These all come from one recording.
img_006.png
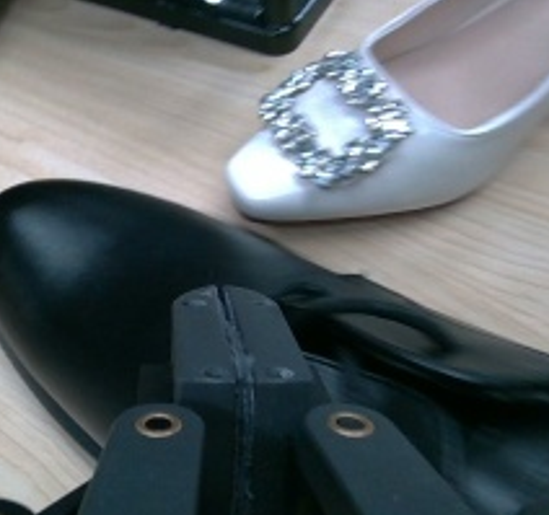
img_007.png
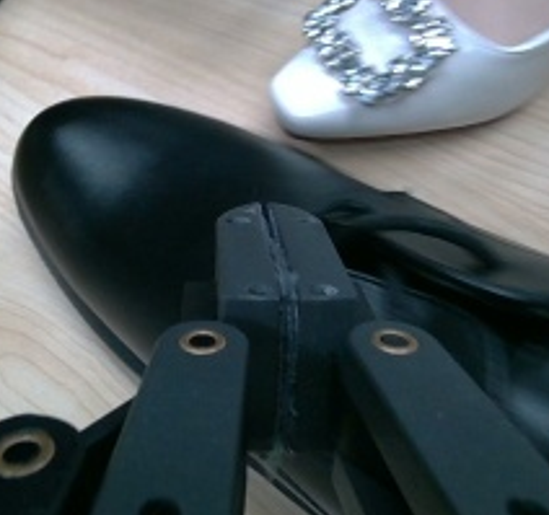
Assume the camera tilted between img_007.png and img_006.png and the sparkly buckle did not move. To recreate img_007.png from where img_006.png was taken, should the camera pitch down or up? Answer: Down
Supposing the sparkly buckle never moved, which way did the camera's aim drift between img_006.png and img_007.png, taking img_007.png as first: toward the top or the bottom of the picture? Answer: The top
